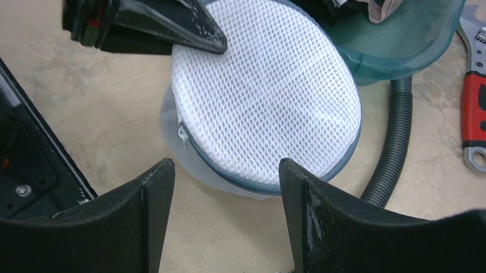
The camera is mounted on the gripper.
Q: Project the fingertip-to-black corrugated hose at [379, 188] vector onto the approach axis: how long is it?
(a) 121 mm (b) 78 mm (c) 50 mm (d) 32 mm
A: (c) 50 mm
Q: Test item: indicate whether the black corrugated hose at [379, 188] is located left or right of the gripper.
(a) right (b) left
A: (a) right
Q: Horizontally speaking, is the red-handled wrench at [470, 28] right of the tool tip?
(a) Yes (b) No
A: (a) Yes
